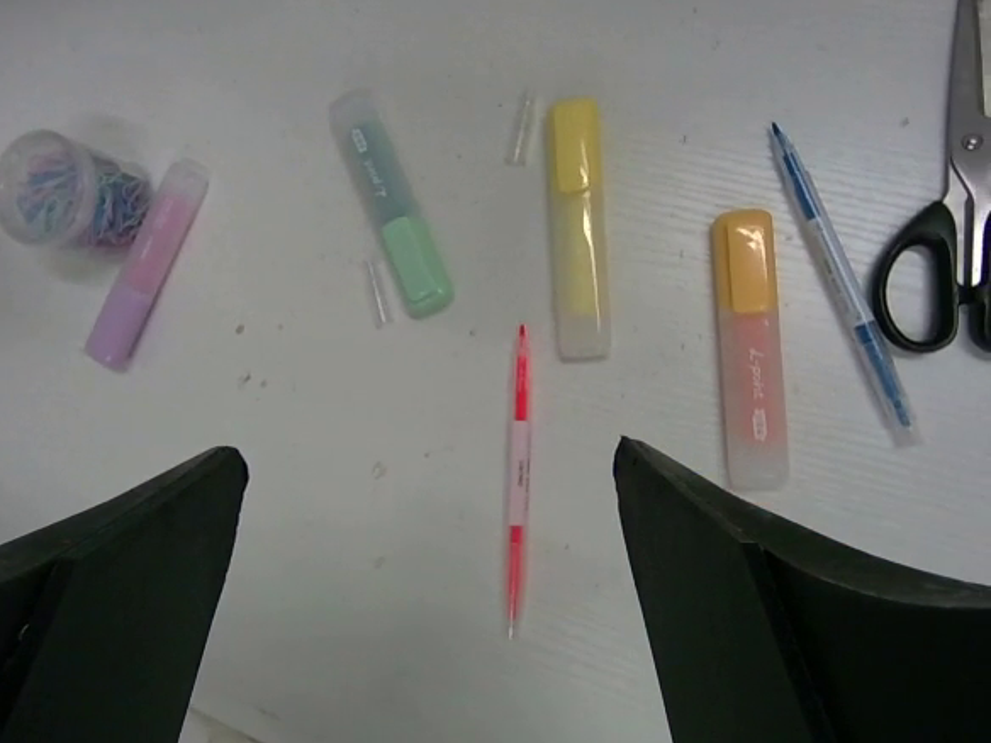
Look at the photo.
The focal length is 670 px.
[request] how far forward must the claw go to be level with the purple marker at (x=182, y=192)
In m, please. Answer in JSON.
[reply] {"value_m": 0.226}
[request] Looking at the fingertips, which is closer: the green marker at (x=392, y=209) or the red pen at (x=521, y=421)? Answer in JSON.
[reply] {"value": "red pen"}
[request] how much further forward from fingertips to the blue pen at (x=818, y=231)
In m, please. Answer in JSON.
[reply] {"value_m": 0.141}
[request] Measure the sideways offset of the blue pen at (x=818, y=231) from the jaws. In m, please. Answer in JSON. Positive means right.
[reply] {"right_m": 0.160}
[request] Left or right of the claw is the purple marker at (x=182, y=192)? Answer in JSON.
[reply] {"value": "left"}
